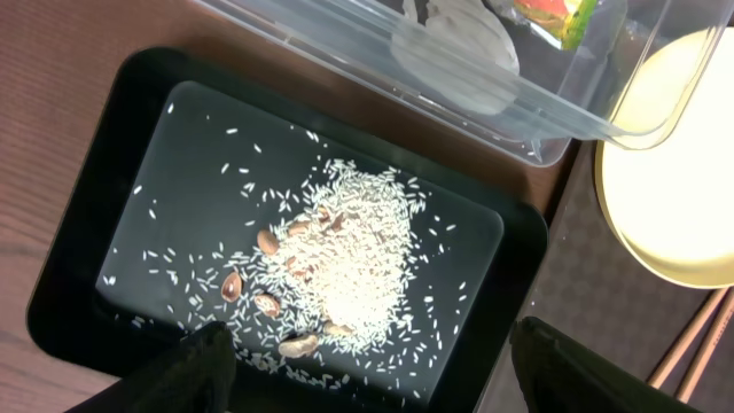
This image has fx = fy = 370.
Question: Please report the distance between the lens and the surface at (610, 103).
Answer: 25.3 centimetres.

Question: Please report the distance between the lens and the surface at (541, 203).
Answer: 27.5 centimetres.

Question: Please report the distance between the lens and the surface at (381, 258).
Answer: 26.2 centimetres.

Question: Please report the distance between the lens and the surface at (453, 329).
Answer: 27.6 centimetres.

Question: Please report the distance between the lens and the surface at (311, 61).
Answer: 24.8 centimetres.

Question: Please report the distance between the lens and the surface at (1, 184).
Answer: 23.5 centimetres.

